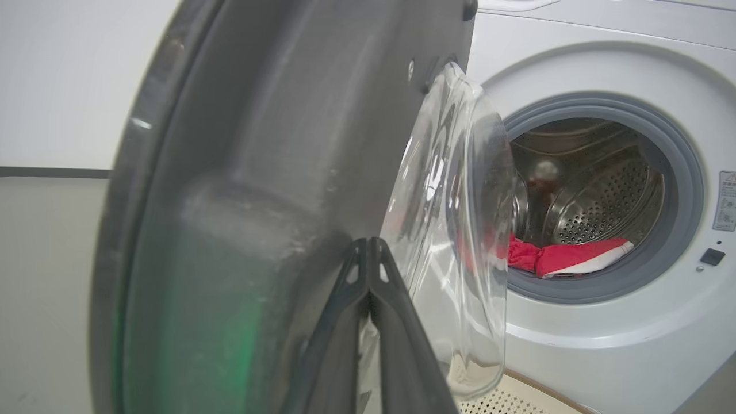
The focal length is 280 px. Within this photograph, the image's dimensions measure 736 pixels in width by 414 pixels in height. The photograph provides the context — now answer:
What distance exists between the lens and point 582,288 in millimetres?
451

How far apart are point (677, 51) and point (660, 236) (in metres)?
0.250

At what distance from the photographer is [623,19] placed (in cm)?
32.2

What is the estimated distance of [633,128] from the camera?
1.238 feet

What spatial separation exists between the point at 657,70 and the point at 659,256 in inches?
10.17

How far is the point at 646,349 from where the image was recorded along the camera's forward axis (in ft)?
1.364

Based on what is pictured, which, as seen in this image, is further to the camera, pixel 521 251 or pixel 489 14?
pixel 521 251

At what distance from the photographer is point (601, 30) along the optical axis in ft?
1.091

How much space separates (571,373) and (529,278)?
0.181m

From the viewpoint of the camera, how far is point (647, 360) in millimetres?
419

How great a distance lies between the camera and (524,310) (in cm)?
50.5

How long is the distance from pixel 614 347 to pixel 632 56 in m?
0.434

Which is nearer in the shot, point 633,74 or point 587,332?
point 633,74

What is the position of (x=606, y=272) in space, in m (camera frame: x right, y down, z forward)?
(0.392, 0.117, 0.451)

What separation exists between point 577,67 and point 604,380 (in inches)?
20.05

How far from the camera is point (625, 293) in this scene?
424 millimetres

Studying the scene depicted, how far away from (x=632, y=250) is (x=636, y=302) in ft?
0.265

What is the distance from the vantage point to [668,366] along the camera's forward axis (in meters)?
0.407

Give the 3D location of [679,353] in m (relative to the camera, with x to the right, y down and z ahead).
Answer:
(0.470, 0.228, 0.395)

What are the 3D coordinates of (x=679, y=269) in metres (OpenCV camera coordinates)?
(0.451, 0.098, 0.386)
